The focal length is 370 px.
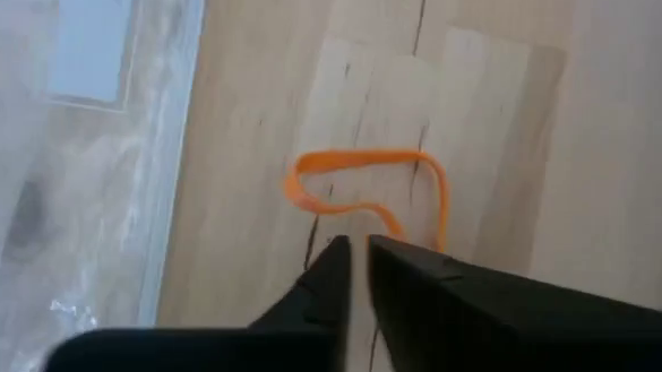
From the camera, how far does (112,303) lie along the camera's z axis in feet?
0.390

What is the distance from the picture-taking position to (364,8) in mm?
135

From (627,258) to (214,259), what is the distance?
144 mm

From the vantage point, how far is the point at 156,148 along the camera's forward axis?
125mm

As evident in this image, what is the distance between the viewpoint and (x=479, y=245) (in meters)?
0.128

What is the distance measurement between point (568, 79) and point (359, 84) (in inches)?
3.06

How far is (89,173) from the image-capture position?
0.404 ft

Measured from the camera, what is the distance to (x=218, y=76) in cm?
12.9

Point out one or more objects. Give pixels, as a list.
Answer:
- single orange rubber band (376, 190)

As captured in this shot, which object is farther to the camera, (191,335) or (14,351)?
(14,351)

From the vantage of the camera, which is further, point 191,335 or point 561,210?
point 561,210

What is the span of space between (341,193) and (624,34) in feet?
0.403

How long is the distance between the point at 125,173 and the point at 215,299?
53 millimetres

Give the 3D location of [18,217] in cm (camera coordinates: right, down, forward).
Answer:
(-10.6, 1.1, 12.0)

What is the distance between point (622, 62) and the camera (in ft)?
0.454

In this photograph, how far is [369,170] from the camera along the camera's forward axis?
0.423 feet

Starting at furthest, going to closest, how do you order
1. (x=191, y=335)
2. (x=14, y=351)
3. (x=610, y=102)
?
1. (x=610, y=102)
2. (x=14, y=351)
3. (x=191, y=335)

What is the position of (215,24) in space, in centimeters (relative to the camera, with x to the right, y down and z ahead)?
(-4.2, -5.9, 13.1)
